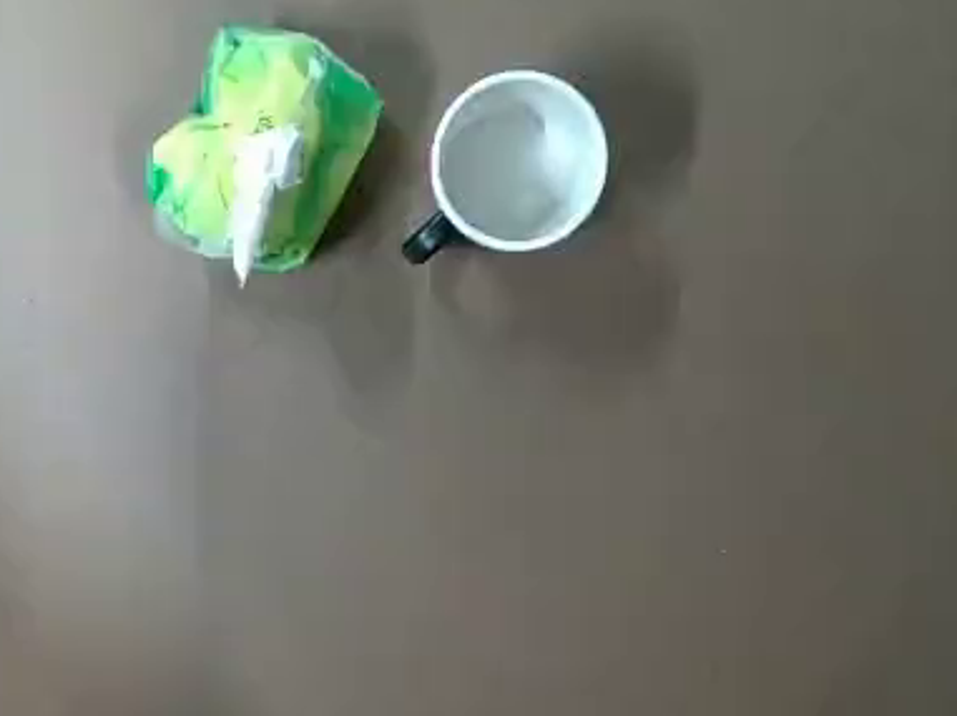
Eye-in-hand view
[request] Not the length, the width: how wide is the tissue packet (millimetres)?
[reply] 98 millimetres.
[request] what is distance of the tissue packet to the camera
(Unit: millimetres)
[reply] 526 millimetres.
